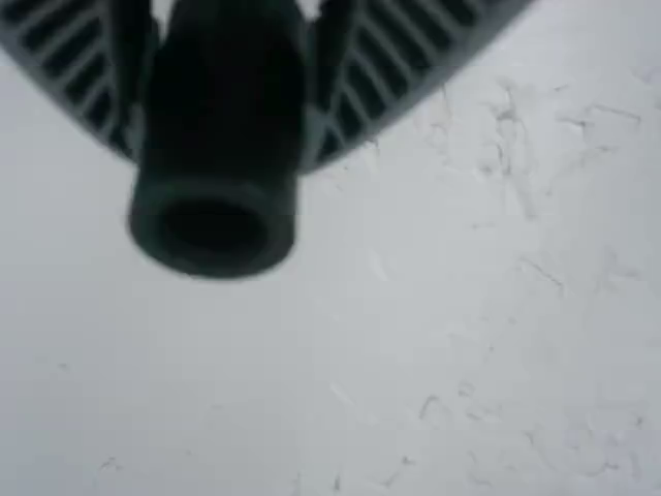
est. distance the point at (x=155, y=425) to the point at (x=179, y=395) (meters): 0.019
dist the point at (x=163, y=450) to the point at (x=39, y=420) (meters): 0.064
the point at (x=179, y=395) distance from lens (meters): 0.234
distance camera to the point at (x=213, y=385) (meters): 0.234
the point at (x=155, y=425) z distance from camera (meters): 0.234
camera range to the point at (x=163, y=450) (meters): 0.233
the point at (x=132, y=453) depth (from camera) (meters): 0.233
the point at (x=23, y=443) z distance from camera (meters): 0.234
